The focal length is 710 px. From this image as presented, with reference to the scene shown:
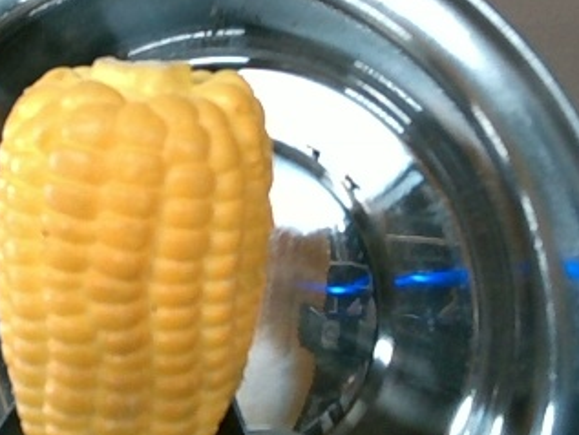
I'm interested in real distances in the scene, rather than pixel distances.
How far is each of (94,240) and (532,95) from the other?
117mm

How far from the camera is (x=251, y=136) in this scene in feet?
0.346

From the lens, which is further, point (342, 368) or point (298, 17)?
point (342, 368)

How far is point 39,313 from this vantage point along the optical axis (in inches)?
4.02

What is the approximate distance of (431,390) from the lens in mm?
256

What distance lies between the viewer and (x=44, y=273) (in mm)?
99

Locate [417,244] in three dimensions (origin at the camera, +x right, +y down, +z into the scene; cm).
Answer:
(4.4, 0.9, 25.9)

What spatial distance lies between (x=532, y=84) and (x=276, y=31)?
88 millimetres

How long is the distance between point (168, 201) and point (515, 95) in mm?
107

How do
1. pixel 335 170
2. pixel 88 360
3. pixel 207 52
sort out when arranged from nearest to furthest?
pixel 88 360 → pixel 207 52 → pixel 335 170

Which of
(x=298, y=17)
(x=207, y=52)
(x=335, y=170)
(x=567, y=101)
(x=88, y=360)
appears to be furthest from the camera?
(x=335, y=170)

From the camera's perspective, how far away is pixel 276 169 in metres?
0.281

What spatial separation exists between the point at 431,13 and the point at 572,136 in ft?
0.145

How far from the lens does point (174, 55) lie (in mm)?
241

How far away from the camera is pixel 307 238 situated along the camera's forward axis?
11.02 inches

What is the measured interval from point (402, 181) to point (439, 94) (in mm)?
64

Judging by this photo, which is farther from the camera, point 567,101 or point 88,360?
point 567,101

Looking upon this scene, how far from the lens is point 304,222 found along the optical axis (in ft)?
0.919

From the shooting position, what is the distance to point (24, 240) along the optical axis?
98mm

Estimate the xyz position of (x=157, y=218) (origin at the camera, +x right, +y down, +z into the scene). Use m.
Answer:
(-0.019, 0.000, 0.099)

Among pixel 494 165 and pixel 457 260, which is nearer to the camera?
pixel 494 165

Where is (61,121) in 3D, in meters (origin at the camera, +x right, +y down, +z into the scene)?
(-0.032, -0.013, 0.095)

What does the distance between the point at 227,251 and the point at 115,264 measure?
0.65 inches
